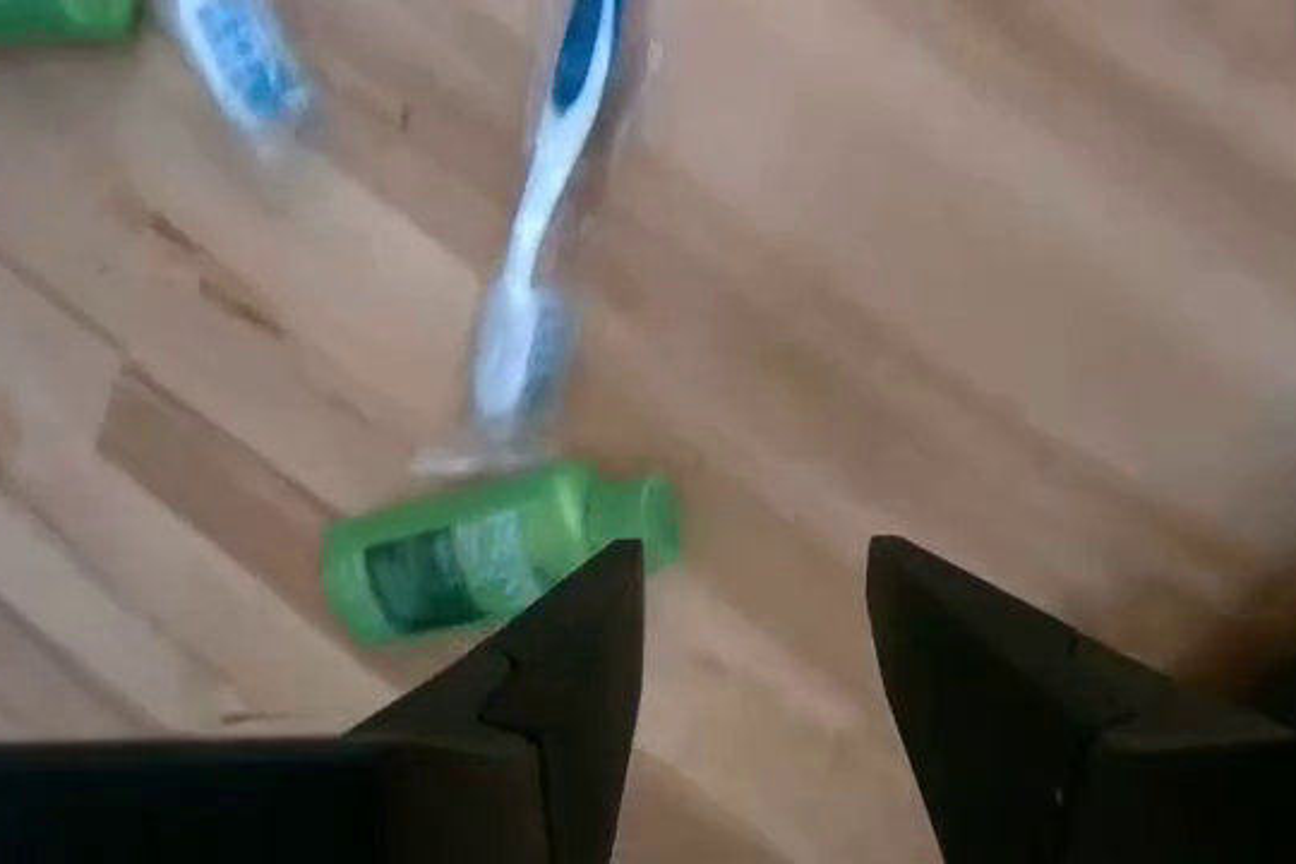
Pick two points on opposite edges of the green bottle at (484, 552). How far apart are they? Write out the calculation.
Real size: about 9.7 cm
Edges: (329, 594), (675, 502)
Size in the image = sqrt((675 - 329)^2 + (594 - 502)^2) = 358 px
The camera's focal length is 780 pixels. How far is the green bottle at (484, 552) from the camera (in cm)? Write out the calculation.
Depth = focal length * real size / size in the image = 780 * 9.7 / 358 = 21.1 cm
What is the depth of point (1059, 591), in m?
0.180
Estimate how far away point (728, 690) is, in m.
0.212
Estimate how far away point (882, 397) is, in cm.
17.8
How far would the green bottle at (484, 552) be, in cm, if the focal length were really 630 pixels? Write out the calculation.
Depth = focal length * real size / size in the image = 630 * 9.7 / 358 = 17.1 cm
